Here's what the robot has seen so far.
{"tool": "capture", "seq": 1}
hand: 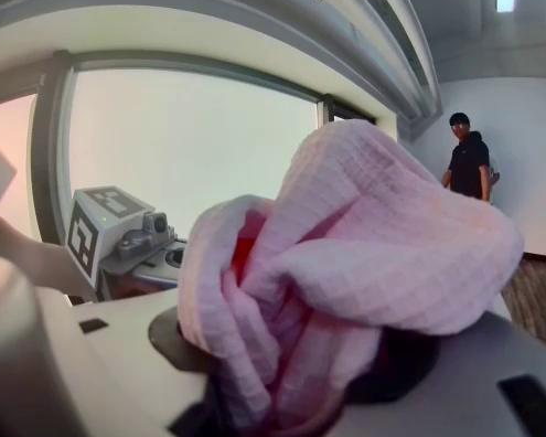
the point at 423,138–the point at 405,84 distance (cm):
125.9
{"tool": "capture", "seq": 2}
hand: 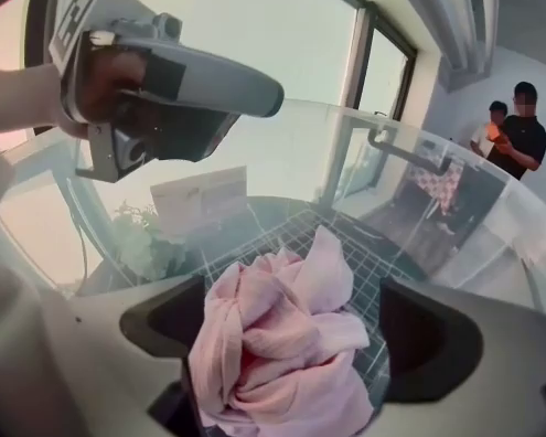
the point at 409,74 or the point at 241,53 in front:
point at 241,53
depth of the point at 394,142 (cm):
26.2
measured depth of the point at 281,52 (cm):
60.9
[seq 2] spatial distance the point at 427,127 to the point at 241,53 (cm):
187.5
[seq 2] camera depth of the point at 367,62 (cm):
72.1
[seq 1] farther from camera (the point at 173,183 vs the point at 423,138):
point at 423,138
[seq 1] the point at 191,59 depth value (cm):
56.4
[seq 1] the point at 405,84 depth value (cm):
98.6
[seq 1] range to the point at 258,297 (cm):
8.4
